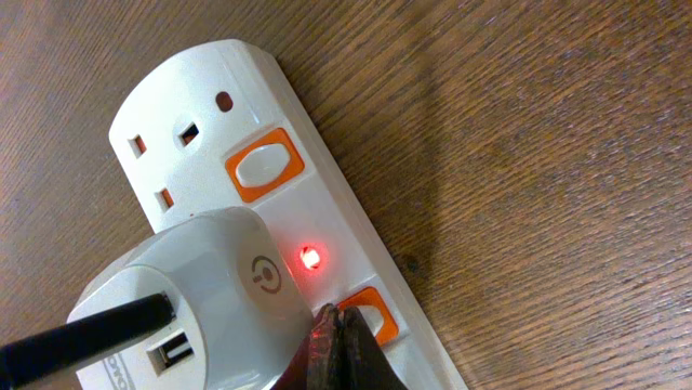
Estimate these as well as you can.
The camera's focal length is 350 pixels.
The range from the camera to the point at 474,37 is 0.104 meters.
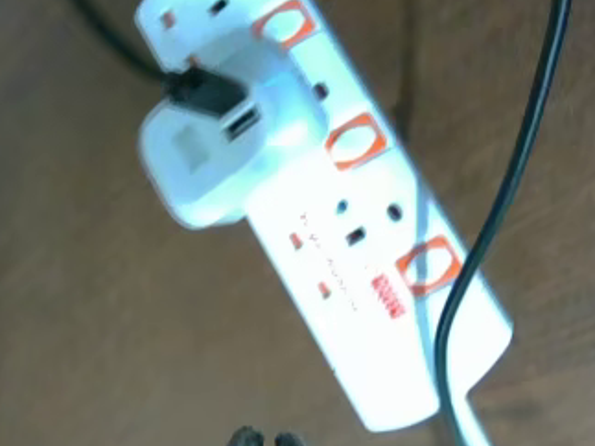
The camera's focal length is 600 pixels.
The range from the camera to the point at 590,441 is 0.228 meters.
